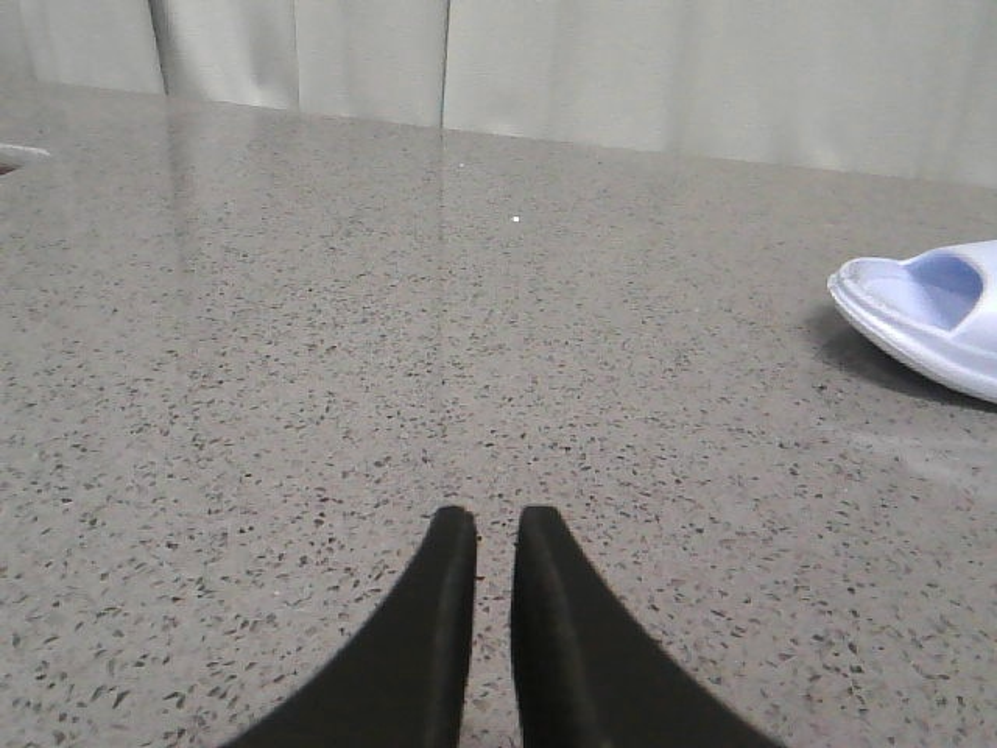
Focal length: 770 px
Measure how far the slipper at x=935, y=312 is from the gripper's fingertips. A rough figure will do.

27 centimeters from the fingertips.

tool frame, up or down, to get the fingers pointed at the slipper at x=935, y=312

The gripper should go down.

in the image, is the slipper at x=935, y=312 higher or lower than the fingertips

In the image, the slipper at x=935, y=312 appears higher than the fingertips.

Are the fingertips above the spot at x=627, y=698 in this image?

Yes.

